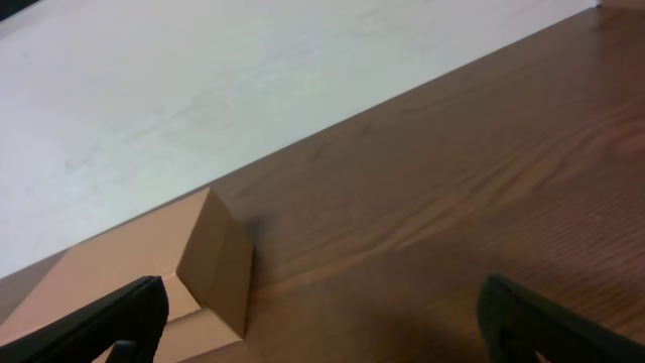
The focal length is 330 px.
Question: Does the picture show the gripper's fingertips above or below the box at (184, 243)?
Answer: In the picture, the gripper's fingertips are below the box at (184, 243).

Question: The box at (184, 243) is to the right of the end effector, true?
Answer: No

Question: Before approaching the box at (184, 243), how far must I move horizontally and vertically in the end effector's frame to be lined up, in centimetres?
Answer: You'd move 11.9 centimetres to the left and 9.8 centimetres down.

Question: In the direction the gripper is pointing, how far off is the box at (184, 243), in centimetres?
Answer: About 16.4 centimetres, forward only.

